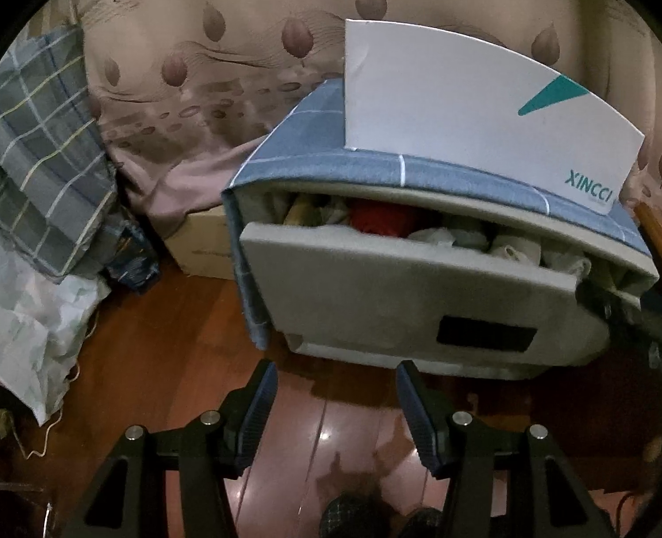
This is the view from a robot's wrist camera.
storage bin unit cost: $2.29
Under 40 cm from the camera, the point at (208, 323)? Yes or no? no
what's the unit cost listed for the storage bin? The storage bin's unit cost is $2.29.
what depth is the floor at (331, 438) at 48.7 cm
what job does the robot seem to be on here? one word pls Tidying
Report the depth value at the point at (255, 80). 46.5 cm
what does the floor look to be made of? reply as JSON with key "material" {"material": "wood"}
From where this photo was taken, how far away is the point at (186, 397)? 52.5 cm
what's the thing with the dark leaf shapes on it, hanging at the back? It looks like a patterned beige curtain.
